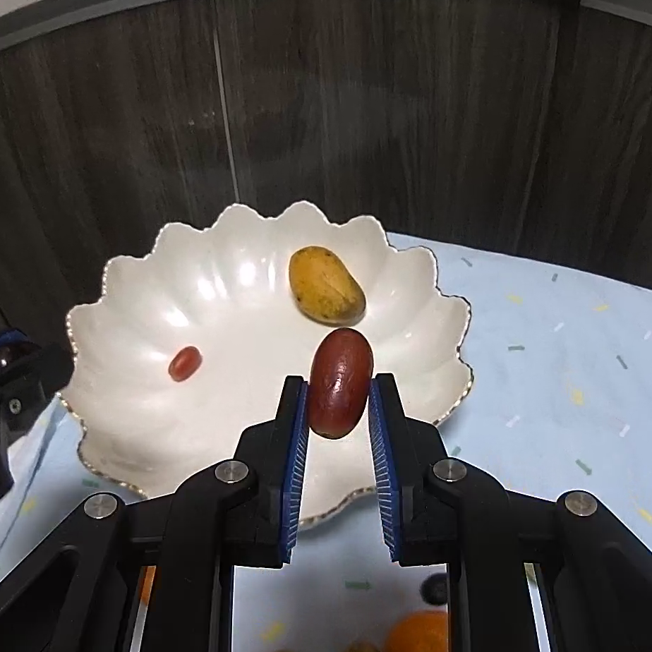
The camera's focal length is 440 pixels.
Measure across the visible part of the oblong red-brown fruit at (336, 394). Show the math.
True span: about 3.2 cm
Opposite edges: (328, 439), (350, 328)
Apparent span = sqrt((350 - 328)^2 + (439 - 328)^2) = 113 px
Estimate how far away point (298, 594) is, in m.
0.20
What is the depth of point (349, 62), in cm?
44.8
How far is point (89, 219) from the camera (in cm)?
47.1
